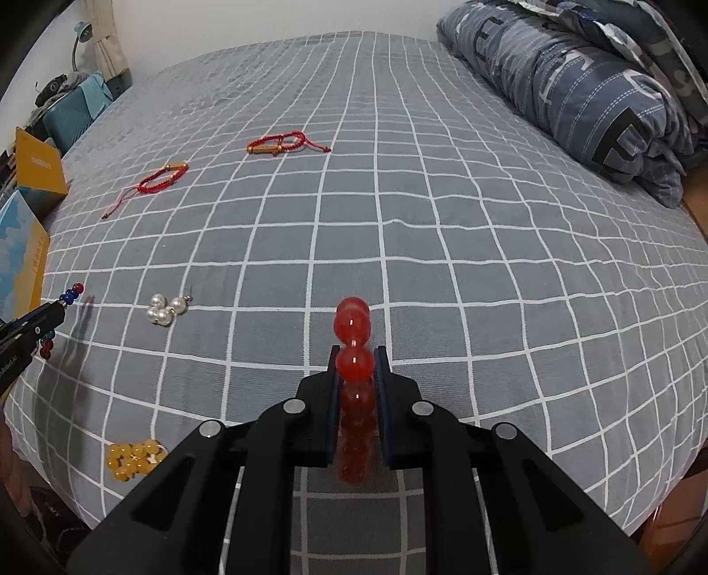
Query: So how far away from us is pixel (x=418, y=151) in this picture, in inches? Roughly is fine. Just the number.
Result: 11
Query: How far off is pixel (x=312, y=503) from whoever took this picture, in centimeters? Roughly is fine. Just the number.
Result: 10
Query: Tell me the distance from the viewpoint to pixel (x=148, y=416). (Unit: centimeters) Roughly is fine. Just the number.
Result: 12
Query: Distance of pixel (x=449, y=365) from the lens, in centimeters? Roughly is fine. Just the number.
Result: 15
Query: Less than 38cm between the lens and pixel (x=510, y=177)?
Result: yep
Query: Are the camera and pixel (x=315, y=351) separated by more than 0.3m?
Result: nope
